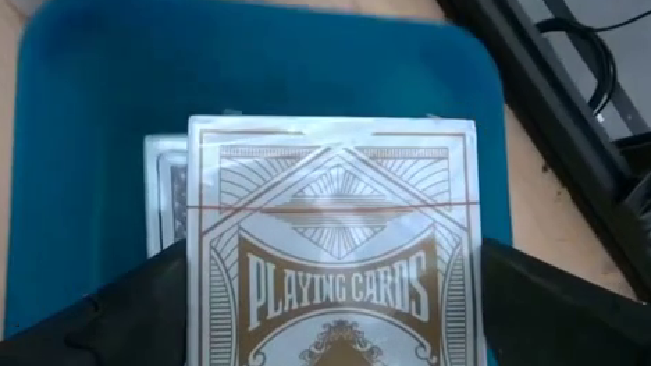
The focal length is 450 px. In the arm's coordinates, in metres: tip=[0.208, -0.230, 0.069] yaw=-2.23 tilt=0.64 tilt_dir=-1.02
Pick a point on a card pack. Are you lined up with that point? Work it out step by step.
Card pack: pixel (331, 276)
Going straight down, the gripper lands at: (331, 256)
Offset right in the picture: about -0.005 m
Offset up in the picture: about -0.005 m
Picture right, in the arm's axes = (cos(yaw), sin(yaw)) = (cos(-2.23), sin(-2.23)) = (-0.612, -0.790)
Picture up, in the arm's axes = (-sin(yaw), cos(yaw)) = (0.790, -0.612)
Move = offset right * picture right + offset up * picture up = -0.005 * (-0.612, -0.790) + (-0.005) * (0.790, -0.612) = (-0.001, 0.007) m
Goal = tip + move = (0.208, -0.230) + (-0.001, 0.007) = (0.207, -0.223) m
Distance to move = sqrt((-0.001)^2 + 0.007^2) = 0.007 m
Lined up (within 0.02 m)? 0.007 < 0.02, so yes
